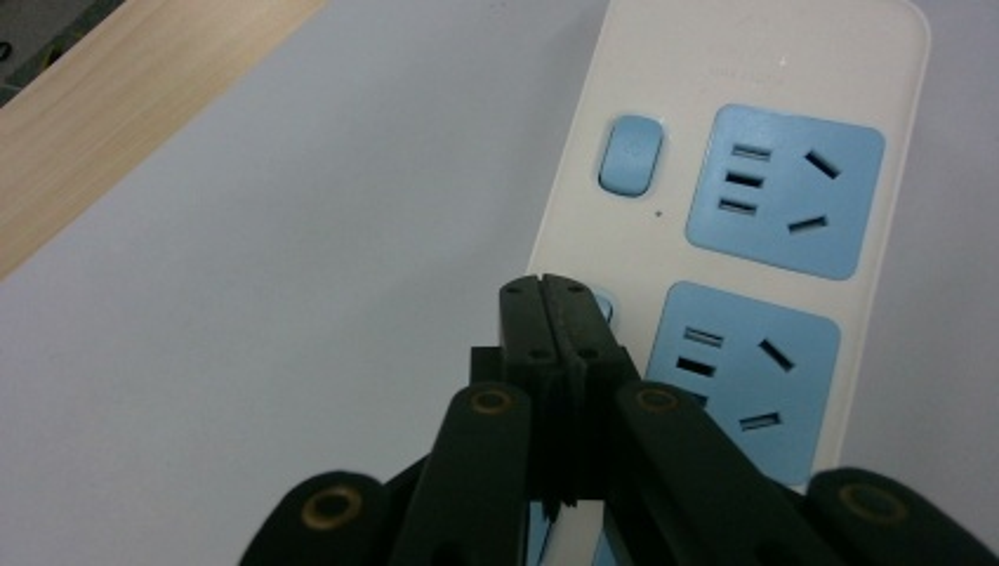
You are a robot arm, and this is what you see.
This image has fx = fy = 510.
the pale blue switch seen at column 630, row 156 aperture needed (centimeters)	1.1
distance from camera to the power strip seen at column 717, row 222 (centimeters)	11.1
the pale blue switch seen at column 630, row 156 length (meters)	0.018
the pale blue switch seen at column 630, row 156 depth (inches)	4.6
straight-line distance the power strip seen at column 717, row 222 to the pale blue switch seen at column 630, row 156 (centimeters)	2.4
